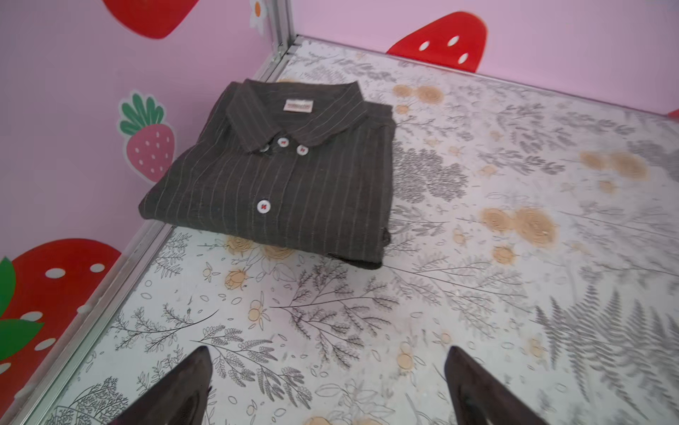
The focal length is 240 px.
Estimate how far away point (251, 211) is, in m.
0.214
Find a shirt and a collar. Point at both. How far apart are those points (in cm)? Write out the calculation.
Shirt: at (281, 177), depth: about 22.8 cm
Collar: at (255, 126), depth: about 26.7 cm
Offset in the image plane: about 7.1 cm
Depth offset = 26.7 - 22.8 = 3.9 cm
Total distance = sqrt(offset in the image plane^2 + depth offset^2) = sqrt(7.1^2 + 3.9^2) = 8.1 cm
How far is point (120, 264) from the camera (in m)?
0.241
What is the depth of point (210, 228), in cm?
22.7
